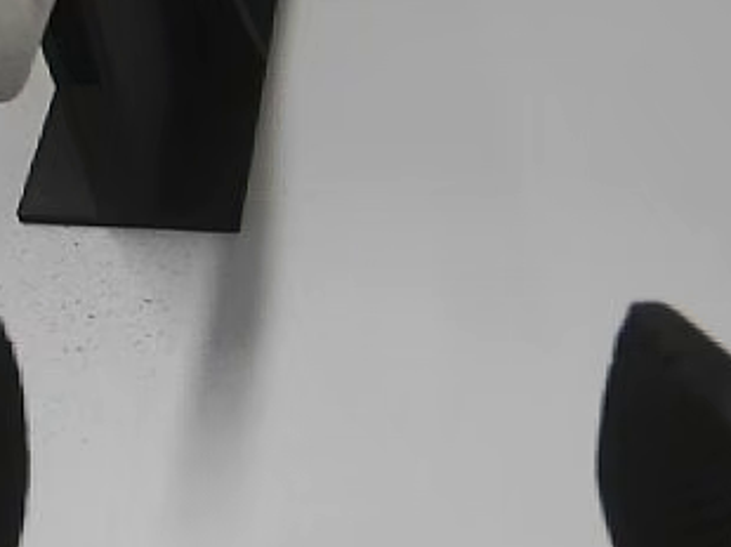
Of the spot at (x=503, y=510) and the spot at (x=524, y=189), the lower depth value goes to the spot at (x=503, y=510).
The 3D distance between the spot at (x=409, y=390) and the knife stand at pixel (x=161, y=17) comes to 15 cm.
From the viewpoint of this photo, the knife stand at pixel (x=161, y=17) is 38 cm away.
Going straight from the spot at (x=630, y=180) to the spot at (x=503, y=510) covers 13 cm.
